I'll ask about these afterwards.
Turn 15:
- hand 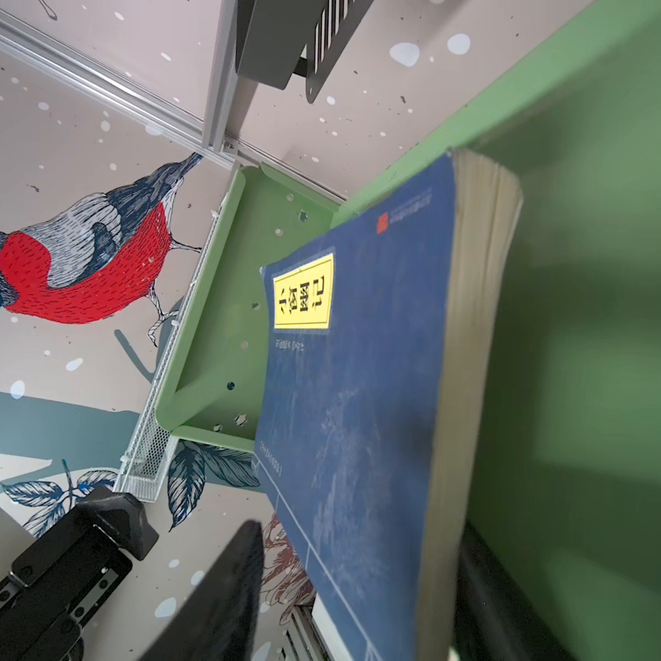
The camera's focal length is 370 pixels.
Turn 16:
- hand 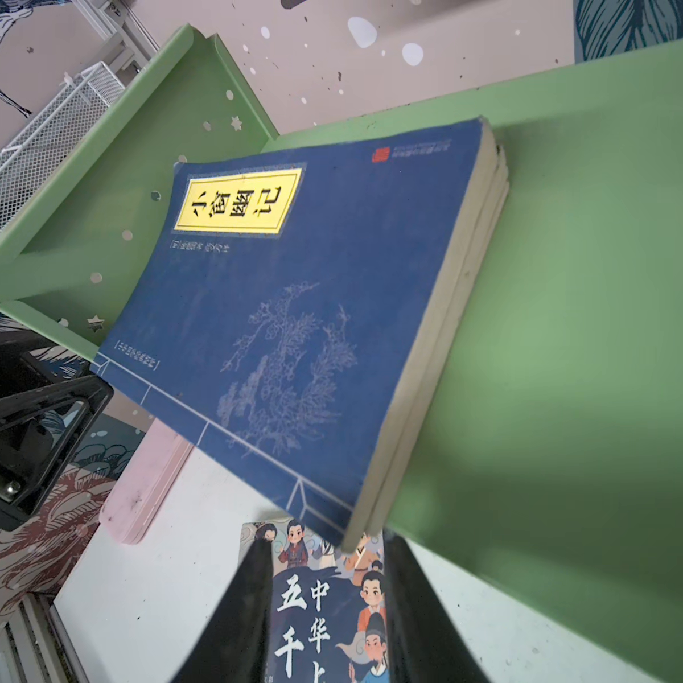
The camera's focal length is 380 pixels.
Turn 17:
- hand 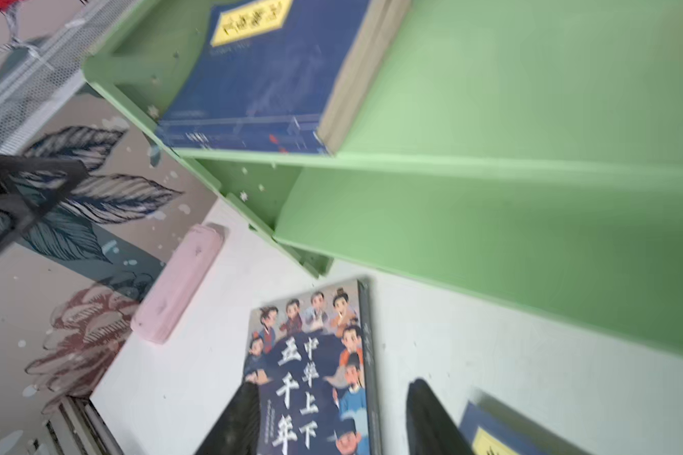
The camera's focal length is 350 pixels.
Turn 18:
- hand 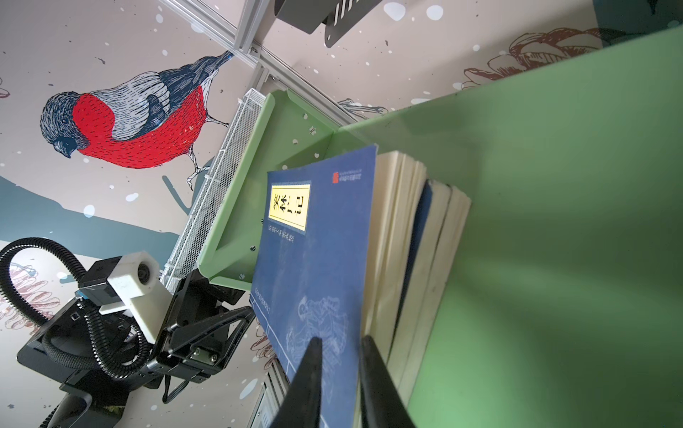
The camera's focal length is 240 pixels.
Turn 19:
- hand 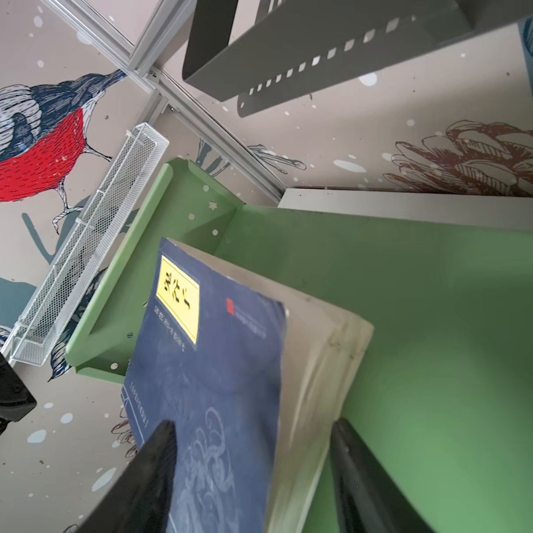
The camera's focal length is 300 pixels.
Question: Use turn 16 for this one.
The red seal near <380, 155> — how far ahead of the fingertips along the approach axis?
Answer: Around 94 millimetres

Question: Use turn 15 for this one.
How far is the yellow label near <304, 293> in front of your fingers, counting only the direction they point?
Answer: Around 107 millimetres

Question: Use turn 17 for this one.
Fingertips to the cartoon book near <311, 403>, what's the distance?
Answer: Around 327 millimetres

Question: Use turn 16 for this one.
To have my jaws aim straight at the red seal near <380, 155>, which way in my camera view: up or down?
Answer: Up

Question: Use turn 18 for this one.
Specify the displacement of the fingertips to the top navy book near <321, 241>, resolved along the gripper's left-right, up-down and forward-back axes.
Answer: 9 millimetres left, 9 millimetres up, 57 millimetres forward

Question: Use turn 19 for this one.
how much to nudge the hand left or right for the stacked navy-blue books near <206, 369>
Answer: 22 millimetres left

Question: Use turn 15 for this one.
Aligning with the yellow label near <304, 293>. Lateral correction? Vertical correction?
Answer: 22 millimetres left, 18 millimetres up

